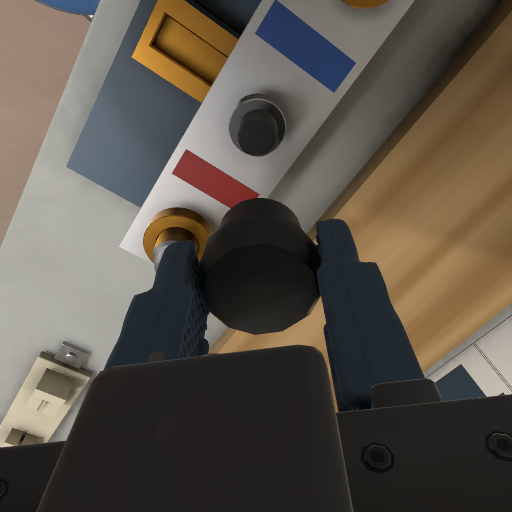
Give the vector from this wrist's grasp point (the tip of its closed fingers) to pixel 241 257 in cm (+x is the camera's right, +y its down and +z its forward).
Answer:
(-0.6, -0.2, -2.3)

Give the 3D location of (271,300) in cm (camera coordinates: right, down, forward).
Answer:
(0.5, 1.5, 14.3)

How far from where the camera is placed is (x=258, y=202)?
0.535 ft

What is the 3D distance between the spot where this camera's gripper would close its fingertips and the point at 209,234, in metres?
0.059

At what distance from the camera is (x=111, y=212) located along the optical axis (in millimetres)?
305

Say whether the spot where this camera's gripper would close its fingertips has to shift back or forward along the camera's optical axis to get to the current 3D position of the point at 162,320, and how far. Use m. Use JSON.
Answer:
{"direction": "back", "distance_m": 0.042}

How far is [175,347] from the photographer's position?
0.109 metres

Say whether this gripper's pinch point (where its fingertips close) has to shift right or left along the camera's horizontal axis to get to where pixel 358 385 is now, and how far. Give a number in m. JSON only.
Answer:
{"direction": "right", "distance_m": 0.019}

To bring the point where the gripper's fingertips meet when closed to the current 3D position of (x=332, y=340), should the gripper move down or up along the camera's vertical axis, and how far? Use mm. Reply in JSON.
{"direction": "down", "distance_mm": 17}

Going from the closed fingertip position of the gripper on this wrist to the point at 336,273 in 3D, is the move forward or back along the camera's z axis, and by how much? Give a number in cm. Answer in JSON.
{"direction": "back", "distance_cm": 3.7}

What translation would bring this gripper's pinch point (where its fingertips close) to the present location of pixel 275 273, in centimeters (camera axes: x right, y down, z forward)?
(0.5, 0.3, -2.1)

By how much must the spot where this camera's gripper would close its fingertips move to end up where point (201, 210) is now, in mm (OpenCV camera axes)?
(-28, -25, 54)

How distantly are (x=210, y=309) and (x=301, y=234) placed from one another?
0.131 feet

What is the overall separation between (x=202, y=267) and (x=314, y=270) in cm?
3.7

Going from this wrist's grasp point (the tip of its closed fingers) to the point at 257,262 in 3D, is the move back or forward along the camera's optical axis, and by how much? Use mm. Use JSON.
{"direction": "back", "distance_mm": 23}

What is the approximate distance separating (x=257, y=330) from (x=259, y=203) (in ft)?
0.154

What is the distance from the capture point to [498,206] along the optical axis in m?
0.280

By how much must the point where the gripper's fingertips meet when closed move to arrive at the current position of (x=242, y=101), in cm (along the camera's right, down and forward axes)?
(-0.7, -6.6, 1.8)

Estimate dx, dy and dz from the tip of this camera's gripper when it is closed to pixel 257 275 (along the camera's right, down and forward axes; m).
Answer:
(-0.001, 0.004, -0.021)

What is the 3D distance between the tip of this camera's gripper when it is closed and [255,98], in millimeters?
68
